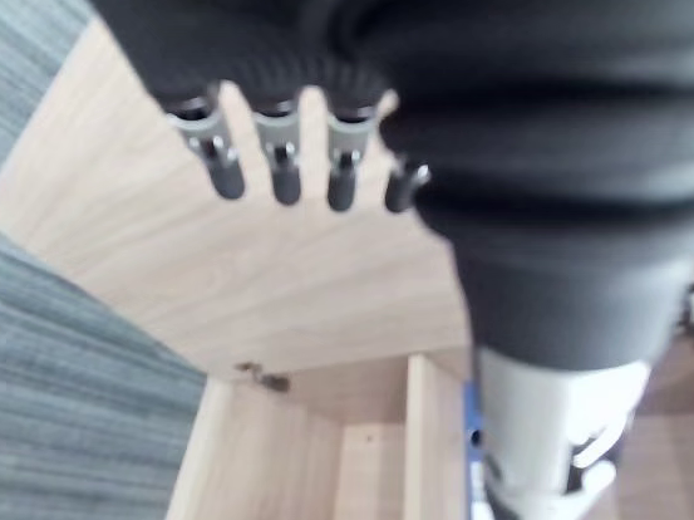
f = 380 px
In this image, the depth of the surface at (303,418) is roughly 779 millimetres.
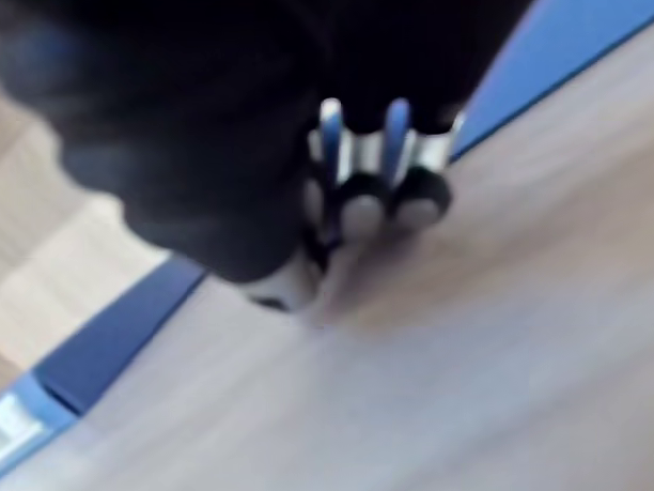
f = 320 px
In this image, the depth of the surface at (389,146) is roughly 127 millimetres.
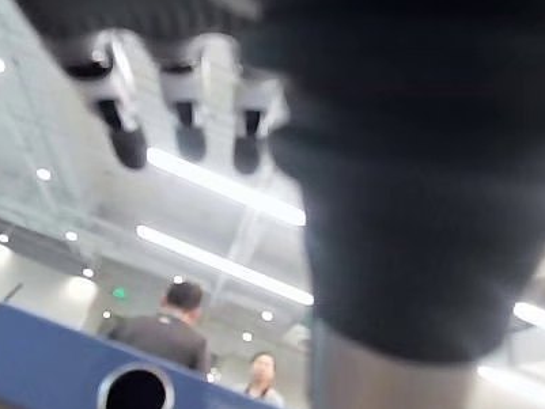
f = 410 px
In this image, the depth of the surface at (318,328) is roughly 61 millimetres.
